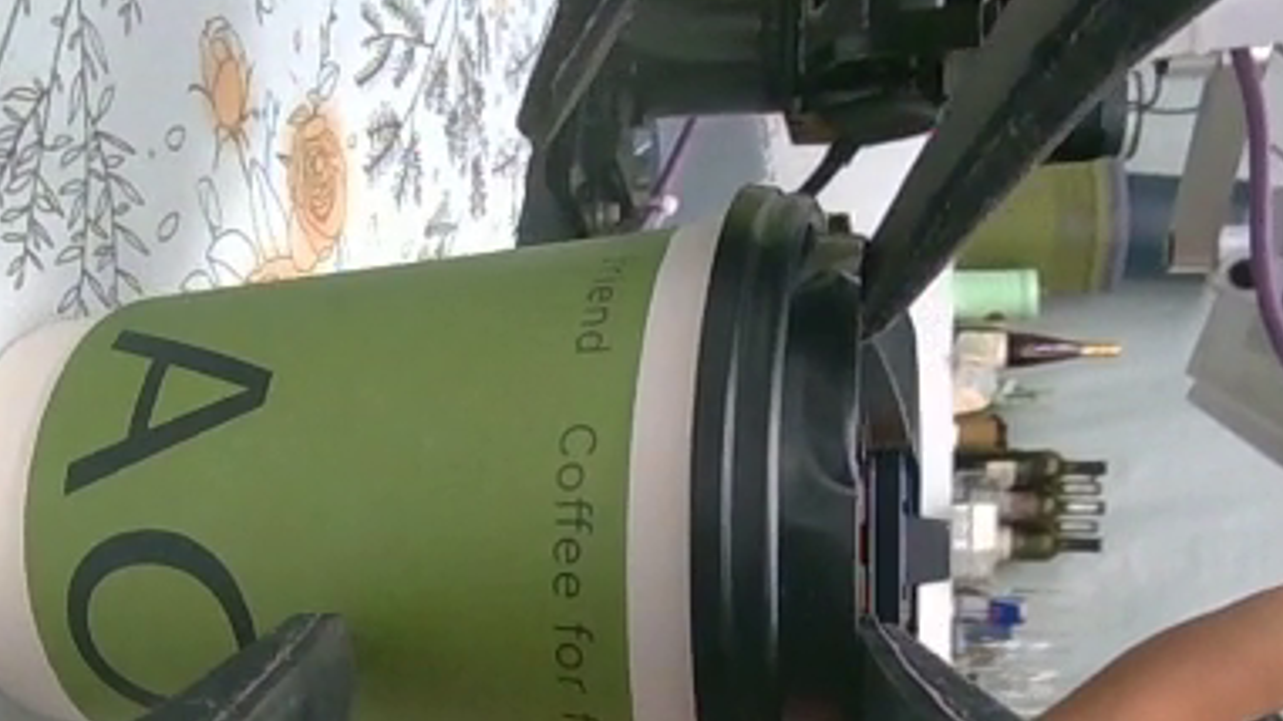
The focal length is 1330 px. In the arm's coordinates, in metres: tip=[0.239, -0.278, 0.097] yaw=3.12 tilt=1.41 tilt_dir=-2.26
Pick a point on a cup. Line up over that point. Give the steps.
Cup: pixel (557, 463)
Going straight down, the gripper lands at: (449, 645)
Error right in the picture ≈ -0.006 m (measured parallel to the ground, though from here the point appears right of the landing spot)
Error up in the picture ≈ 0.021 m
Picture right, in the arm's axes = (cos(yaw), sin(yaw)) = (cos(3.12), sin(3.12)) = (-1.000, 0.022)
Picture up, in the arm's axes = (-sin(yaw), cos(yaw)) = (-0.022, -1.000)
Move = error right × picture right + error up × picture up = -0.006 × (-1.000, 0.022) + 0.021 × (-0.022, -1.000) = (0.006, -0.021) m
New position = tip + move = (0.239, -0.278) + (0.006, -0.021) = (0.245, -0.299) m
Length of the move = √(0.006² + (-0.021)²) = 0.022 m
Lined up to begin with (within 0.02 m)? 0.022 ≥ 0.02, so no
